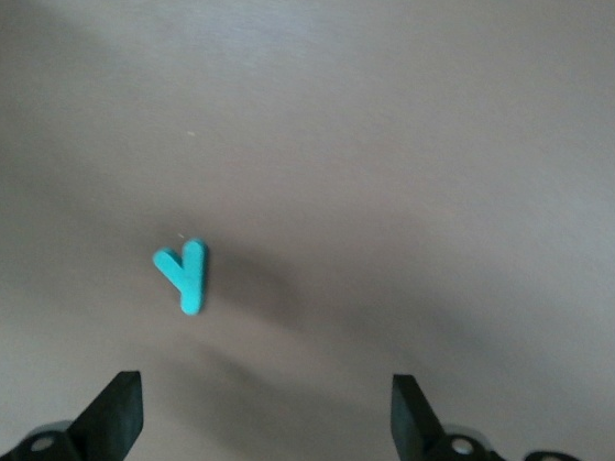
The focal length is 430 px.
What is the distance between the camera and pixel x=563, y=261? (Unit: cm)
19.9
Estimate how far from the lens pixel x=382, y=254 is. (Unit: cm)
19.9
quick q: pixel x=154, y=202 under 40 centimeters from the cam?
yes
